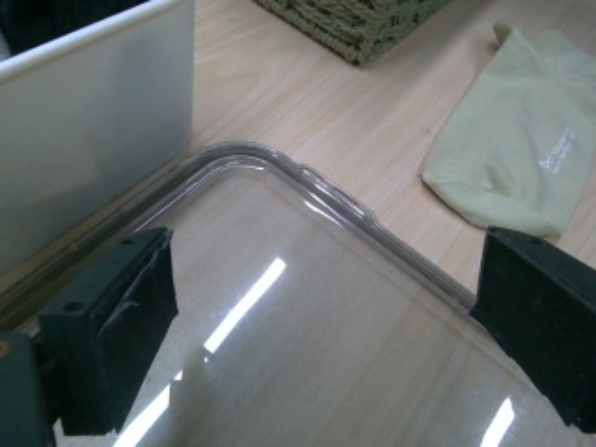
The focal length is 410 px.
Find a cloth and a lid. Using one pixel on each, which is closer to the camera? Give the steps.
Cloth: pixel (509, 159), depth: about 20.7 cm
Lid: pixel (326, 351), depth: about 14.5 cm
Depths: 14.5 < 20.7
Closer to the camera: lid
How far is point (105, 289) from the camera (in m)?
0.068
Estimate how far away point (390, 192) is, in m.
0.188
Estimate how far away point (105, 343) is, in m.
0.064
